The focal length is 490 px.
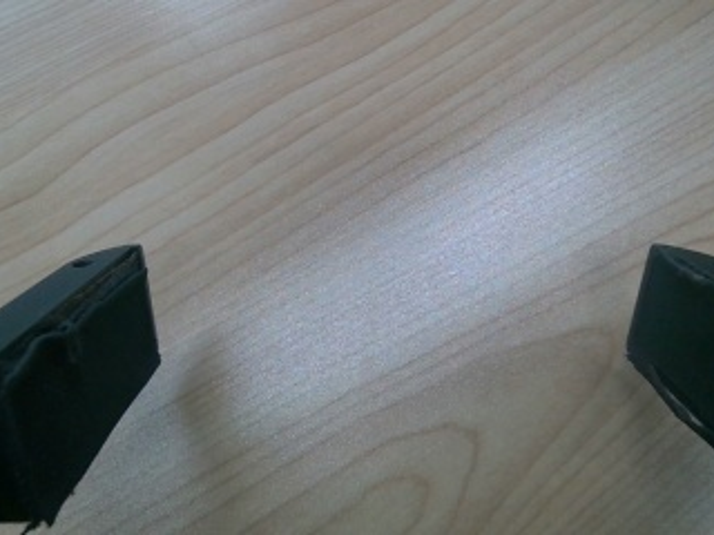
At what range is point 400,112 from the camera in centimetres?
13.3

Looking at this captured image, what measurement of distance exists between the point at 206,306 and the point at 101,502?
0.145 feet

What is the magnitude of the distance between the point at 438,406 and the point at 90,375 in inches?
2.56

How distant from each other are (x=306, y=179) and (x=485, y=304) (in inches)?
2.16

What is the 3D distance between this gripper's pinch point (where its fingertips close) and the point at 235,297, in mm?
40

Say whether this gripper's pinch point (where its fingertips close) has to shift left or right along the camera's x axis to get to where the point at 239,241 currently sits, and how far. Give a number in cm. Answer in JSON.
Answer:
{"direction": "left", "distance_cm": 4.0}

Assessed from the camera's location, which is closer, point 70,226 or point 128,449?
point 128,449

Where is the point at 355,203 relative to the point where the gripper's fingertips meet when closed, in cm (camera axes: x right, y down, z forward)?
(-1.1, -1.8, 1.0)

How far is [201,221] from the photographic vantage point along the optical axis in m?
0.122

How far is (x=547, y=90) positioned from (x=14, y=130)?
151mm

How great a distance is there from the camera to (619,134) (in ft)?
0.412

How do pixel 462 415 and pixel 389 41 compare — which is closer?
pixel 462 415

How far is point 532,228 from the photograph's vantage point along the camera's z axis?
0.380ft

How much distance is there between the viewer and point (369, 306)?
0.110m

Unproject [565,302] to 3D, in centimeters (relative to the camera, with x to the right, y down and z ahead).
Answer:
(4.7, 0.8, 10.8)

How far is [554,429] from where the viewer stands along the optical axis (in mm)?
97

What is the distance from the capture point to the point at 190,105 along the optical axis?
138 millimetres

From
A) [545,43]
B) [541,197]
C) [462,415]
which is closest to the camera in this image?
[462,415]

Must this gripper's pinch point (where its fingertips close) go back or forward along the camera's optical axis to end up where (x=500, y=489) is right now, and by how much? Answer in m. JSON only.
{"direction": "back", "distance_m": 0.019}

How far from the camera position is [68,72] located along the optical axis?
147mm

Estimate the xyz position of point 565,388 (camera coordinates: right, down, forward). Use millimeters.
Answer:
(43, 25, 100)

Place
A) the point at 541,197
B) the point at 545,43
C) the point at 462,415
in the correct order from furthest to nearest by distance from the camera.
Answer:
the point at 545,43 → the point at 541,197 → the point at 462,415

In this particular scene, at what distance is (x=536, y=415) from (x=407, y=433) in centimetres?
2.7

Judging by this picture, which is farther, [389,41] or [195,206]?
[389,41]

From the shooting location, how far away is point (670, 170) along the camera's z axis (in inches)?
4.73

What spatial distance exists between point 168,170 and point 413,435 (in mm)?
92

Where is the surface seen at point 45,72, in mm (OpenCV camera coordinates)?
(-95, -60, 148)
